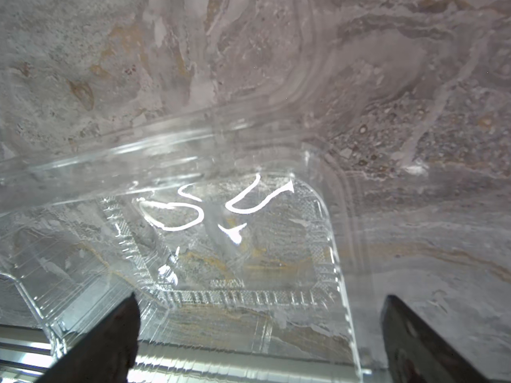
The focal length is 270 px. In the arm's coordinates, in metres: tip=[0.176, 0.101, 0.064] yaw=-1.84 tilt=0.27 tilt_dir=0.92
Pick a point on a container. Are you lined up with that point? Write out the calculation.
Container: pixel (130, 49)
Going straight down, the gripper lands at: (284, 221)
Error right in the image ≈ -0.082 m
Error up in the image ≈ 0.081 m
Image right, in the arm's axes = (cos(yaw), sin(yaw)) = (cos(-1.84), sin(-1.84)) = (-0.266, -0.964)
Image up, in the arm's axes = (-sin(yaw), cos(yaw)) = (0.964, -0.266)
Move = error right · image right + error up · image up = -0.082 · (-0.266, -0.964) + 0.081 · (0.964, -0.266) = (0.100, 0.058) m
New position = tip + move = (0.176, 0.101) + (0.100, 0.058) = (0.276, 0.159) m
Length of the move = √(0.100² + 0.058²) = 0.116 m
Lined up (within 0.02 m)? 0.116 ≥ 0.02, so no
